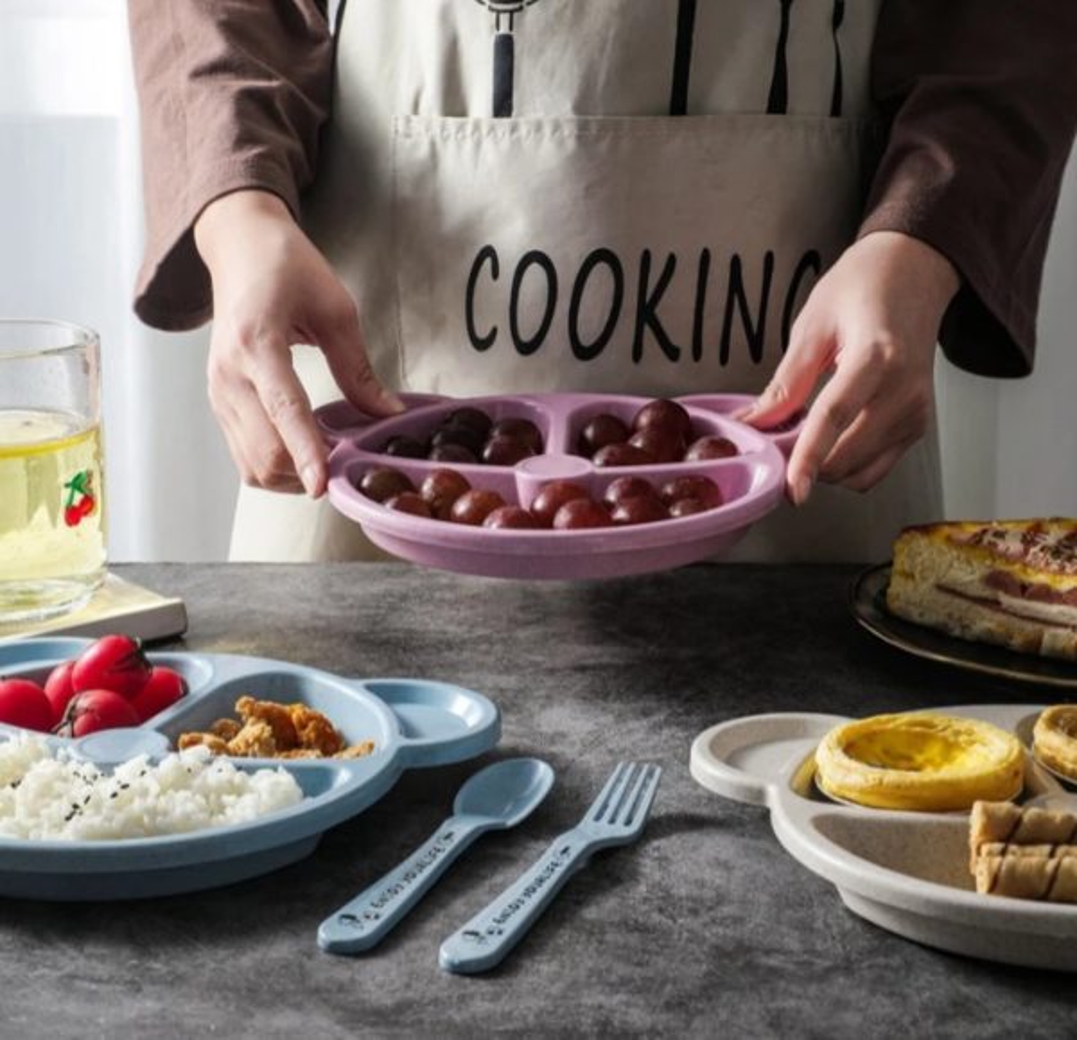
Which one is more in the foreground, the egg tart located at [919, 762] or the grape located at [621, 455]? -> The egg tart
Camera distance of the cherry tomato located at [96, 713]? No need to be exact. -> 120 cm
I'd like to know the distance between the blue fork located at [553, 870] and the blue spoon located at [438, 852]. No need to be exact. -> 4 cm
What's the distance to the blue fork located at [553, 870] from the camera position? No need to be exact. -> 110 cm
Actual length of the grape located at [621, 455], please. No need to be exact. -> 3 cm
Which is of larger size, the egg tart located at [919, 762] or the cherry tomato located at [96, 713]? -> The egg tart
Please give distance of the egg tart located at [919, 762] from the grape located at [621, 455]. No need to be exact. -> 28 cm
